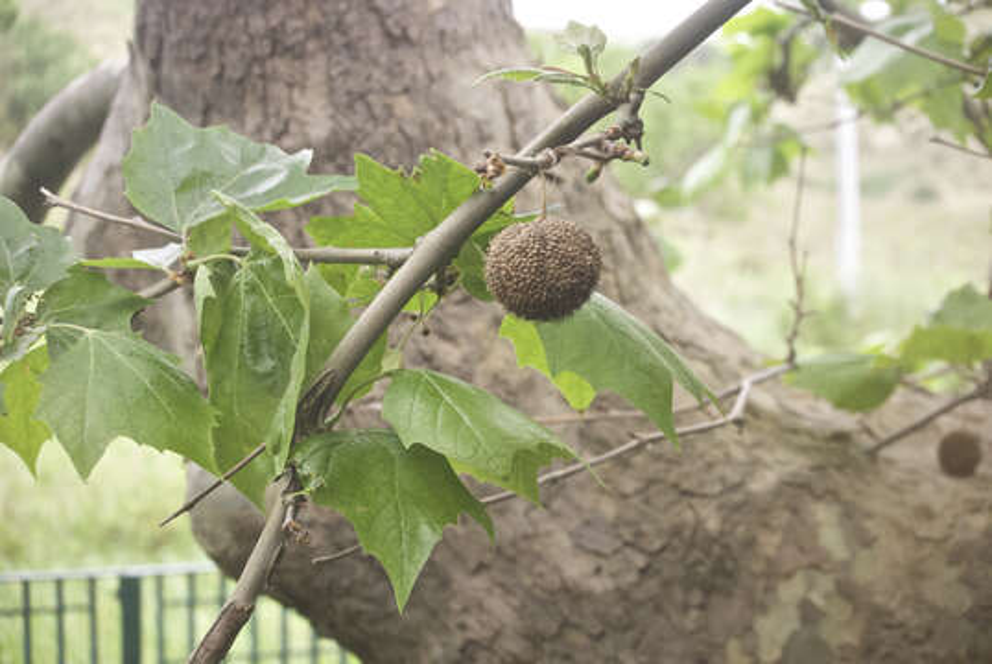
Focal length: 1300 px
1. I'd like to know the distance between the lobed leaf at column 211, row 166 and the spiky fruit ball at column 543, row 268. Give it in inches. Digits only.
4.2
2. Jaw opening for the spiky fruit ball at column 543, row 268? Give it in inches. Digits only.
1.1
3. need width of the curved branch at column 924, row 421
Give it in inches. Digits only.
0.2
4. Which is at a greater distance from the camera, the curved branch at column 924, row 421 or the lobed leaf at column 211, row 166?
curved branch
